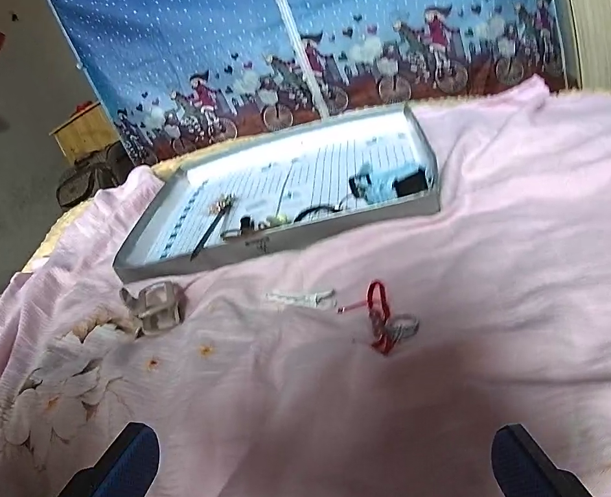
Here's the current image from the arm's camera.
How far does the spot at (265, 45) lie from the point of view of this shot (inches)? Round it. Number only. 42
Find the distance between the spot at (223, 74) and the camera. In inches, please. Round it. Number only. 45
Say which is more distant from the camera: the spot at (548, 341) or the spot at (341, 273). spot at (341, 273)
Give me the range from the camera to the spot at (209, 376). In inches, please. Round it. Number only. 9
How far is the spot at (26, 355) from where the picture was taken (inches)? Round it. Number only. 13
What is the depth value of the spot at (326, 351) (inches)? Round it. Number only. 9
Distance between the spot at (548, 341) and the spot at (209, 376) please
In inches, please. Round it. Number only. 8
